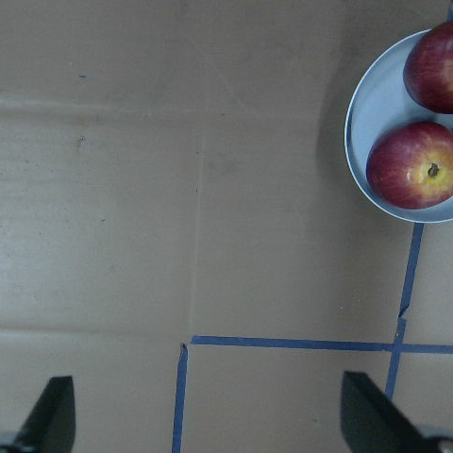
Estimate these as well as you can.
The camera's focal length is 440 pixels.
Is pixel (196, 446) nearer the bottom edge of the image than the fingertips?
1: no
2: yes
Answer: 2
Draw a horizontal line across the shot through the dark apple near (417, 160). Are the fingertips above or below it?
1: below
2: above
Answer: 1
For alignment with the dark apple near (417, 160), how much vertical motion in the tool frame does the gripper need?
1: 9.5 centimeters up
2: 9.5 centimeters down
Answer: 1
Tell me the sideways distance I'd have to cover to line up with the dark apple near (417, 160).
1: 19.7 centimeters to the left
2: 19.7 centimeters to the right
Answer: 2
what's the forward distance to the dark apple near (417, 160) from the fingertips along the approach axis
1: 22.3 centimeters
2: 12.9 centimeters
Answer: 1
